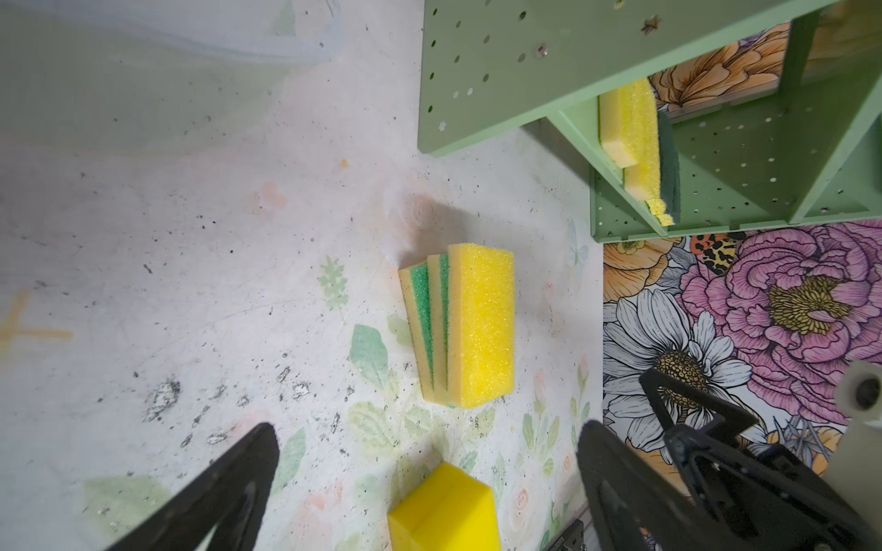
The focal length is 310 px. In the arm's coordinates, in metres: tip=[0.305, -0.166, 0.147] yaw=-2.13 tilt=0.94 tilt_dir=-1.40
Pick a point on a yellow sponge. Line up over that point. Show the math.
Yellow sponge: at (445, 517)
Spot straight below the gripper: (267, 374)
Error right in the picture ≈ 0.120 m
Error up in the picture ≈ -0.114 m
Picture right, in the arm's axes = (cos(yaw), sin(yaw)) = (cos(-2.13), sin(-2.13)) = (-0.531, -0.848)
Picture up, in the arm's axes = (-sin(yaw), cos(yaw)) = (0.848, -0.531)
Move = error right × picture right + error up × picture up = 0.120 × (-0.531, -0.848) + (-0.114) × (0.848, -0.531) = (-0.160, -0.041) m
Goal = tip + move = (0.305, -0.166) + (-0.160, -0.041) = (0.145, -0.207) m
Length of the move = √((-0.160)² + (-0.041)²) = 0.165 m
Already lined up (within 0.02 m)? 0.165 ≥ 0.02, so no
